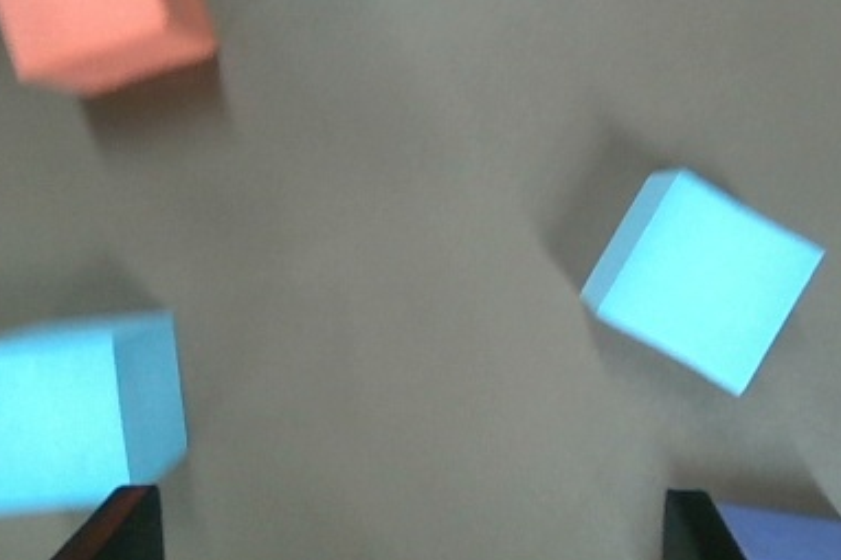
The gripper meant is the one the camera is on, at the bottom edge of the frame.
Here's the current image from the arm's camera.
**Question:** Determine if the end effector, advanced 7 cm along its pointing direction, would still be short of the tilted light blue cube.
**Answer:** yep

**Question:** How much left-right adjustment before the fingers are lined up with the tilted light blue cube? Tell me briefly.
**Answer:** 10 cm to the right.

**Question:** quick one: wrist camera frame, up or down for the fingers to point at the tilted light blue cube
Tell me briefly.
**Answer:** Up, as the camera sees it.

